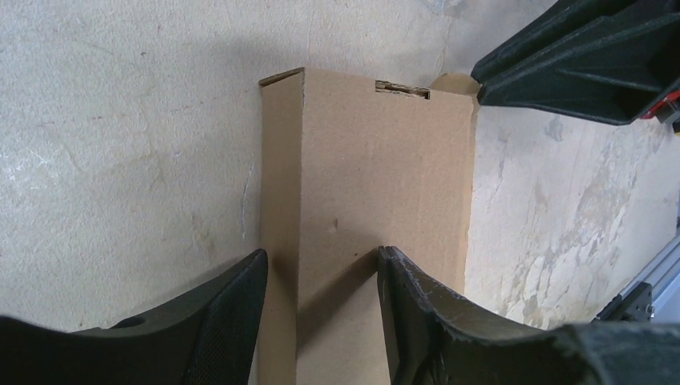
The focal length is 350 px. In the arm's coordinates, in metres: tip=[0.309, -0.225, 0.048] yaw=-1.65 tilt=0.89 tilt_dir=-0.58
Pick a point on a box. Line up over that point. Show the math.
Box: at (369, 139)
Where the gripper would land: (326, 252)
Offset right in the image ≈ 0.010 m
Offset up in the image ≈ 0.047 m
Image right, in the arm's axes = (cos(yaw), sin(yaw)) = (cos(-1.65), sin(-1.65)) = (-0.079, -0.997)
Image up, in the arm's axes = (-sin(yaw), cos(yaw)) = (0.997, -0.079)
Move = offset right × image right + offset up × image up = 0.010 × (-0.079, -0.997) + 0.047 × (0.997, -0.079) = (0.046, -0.014) m
Target = tip + move = (0.309, -0.225) + (0.046, -0.014) = (0.355, -0.239) m
Distance to move = √(0.046² + (-0.014)²) = 0.048 m
Lined up before the move (within 0.02 m)? 0.048 ≥ 0.02, so no
